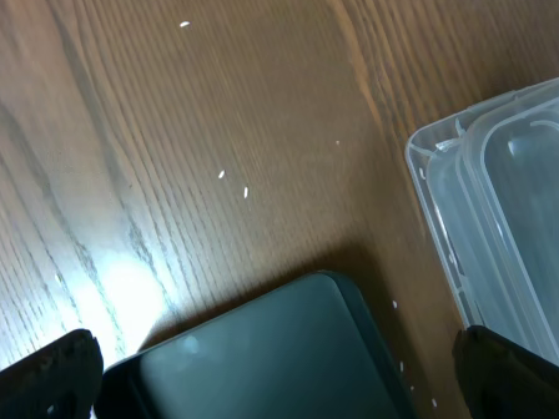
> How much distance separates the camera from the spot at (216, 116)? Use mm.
293 mm
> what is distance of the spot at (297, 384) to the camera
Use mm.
296 mm
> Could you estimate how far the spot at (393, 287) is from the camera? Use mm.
297 mm
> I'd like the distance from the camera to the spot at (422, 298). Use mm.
297 mm
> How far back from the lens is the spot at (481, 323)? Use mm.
296 mm
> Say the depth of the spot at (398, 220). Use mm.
296 mm
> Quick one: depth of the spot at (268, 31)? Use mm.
292 mm
